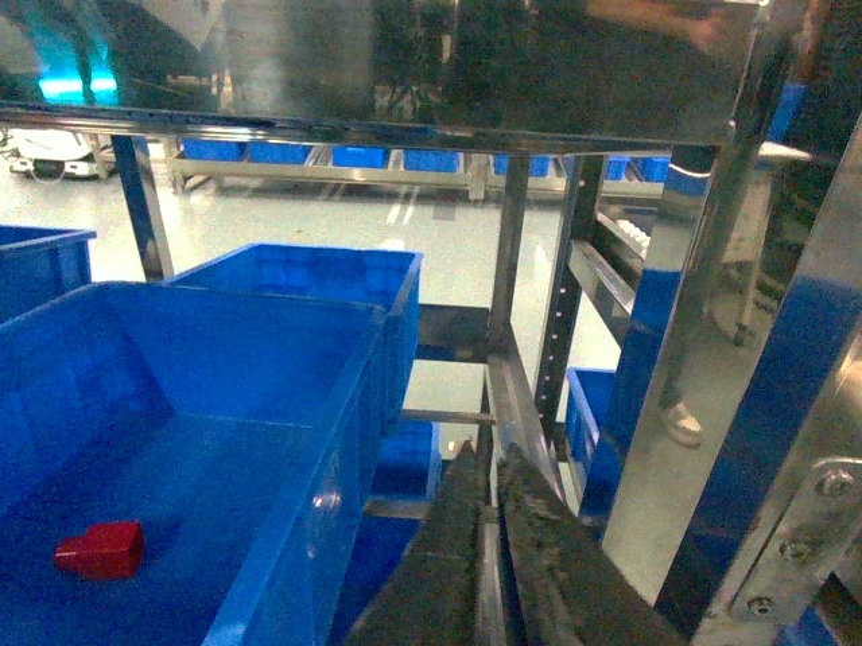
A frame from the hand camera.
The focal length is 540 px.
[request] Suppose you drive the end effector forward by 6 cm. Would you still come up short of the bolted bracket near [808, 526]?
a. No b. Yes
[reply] b.
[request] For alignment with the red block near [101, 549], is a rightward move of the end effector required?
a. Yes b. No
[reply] b.
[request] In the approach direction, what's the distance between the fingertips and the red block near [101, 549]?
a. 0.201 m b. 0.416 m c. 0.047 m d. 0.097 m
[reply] a.
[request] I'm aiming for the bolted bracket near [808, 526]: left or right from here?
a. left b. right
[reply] b.
